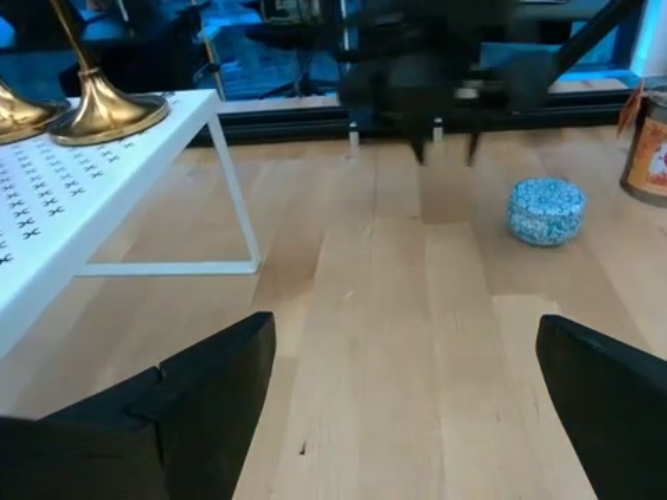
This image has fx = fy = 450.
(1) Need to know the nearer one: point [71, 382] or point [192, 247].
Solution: point [71, 382]
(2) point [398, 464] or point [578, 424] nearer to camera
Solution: point [578, 424]
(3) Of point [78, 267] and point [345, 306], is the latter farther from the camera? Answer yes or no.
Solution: yes
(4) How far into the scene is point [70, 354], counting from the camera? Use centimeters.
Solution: about 34.5cm
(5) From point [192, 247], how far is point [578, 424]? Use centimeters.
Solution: about 40.1cm
